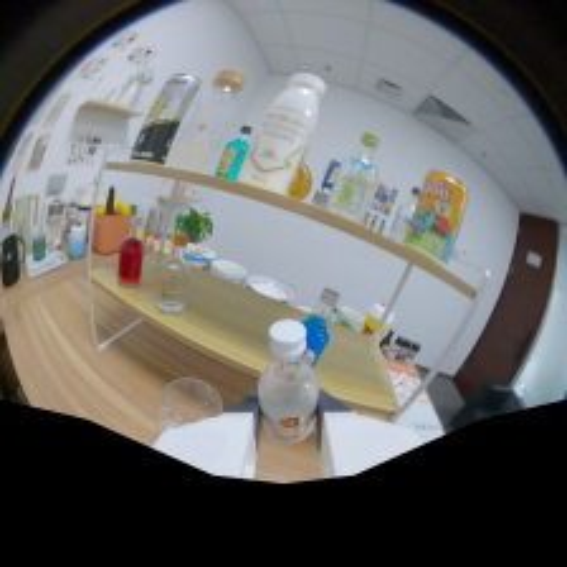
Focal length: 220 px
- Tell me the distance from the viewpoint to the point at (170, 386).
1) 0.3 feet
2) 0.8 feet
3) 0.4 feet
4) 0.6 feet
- 4
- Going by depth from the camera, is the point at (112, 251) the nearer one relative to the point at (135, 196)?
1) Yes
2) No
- 1
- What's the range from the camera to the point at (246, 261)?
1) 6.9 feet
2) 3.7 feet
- 1
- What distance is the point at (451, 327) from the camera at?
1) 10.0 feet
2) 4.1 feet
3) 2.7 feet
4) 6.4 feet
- 4
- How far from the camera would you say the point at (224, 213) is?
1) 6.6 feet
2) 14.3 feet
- 1
